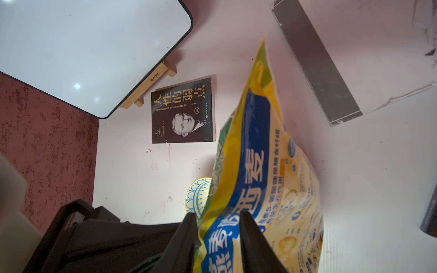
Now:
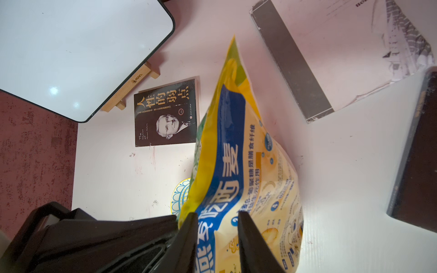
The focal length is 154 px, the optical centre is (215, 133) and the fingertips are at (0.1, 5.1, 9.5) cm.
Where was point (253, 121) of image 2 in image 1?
[278, 126]
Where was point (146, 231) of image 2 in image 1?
[166, 236]
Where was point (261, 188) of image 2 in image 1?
[283, 197]
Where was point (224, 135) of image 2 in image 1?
[248, 140]
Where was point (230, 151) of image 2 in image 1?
[253, 157]
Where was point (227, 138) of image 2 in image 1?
[250, 144]
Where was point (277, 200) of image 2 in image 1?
[299, 209]
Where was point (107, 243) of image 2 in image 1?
[129, 246]
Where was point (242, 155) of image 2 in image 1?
[268, 162]
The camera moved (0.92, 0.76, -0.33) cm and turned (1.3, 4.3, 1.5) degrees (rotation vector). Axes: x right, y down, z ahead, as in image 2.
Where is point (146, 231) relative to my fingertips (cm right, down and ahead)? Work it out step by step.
Same point in image 1: (166, 236)
Lens distortion: small
Without the rotation = (166, 236) rotated by (-1.3, -4.3, -1.5) degrees = (155, 245)
Disparity in y = 245 - 231 = 14 px
Pixels from centre = 245 - 133 = 112 px
Depth = (focal length * move down - pixels from centre * move ahead) / disparity = (154 * 0.76 - 112 * (-0.33)) / 14 = (117.04 - (-36.96)) / 14 = 154 / 14 = 11.0 cm
Right of the camera ≈ -5.0 cm
Down from the camera ≈ 6.5 cm
From the fingertips = (right, down, depth) - fingertips = (-5.0, 6.5, 11.0) - (0.1, 5.1, 9.5) = (-5.1, 1.4, 1.5) cm
Would closing now pinch that exact spot? no
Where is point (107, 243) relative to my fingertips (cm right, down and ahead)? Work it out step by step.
Same point in image 1: (129, 246)
Lens distortion: small
Without the rotation = (129, 246) rotated by (-1.3, -4.3, -1.5) degrees = (115, 259)
Disparity in y = 259 - 243 = 16 px
Pixels from centre = 259 - 133 = 126 px
Depth = (focal length * move down - pixels from centre * move ahead) / disparity = (154 * 0.76 - 126 * (-0.33)) / 16 = (117.04 - (-41.58)) / 16 = 158.62 / 16 = 9.9 cm
Right of the camera ≈ -7.1 cm
Down from the camera ≈ 6.6 cm
From the fingertips = (right, down, depth) - fingertips = (-7.1, 6.6, 9.9) - (0.1, 5.1, 9.5) = (-7.2, 1.5, 0.4) cm
Would closing now pinch that exact spot? no
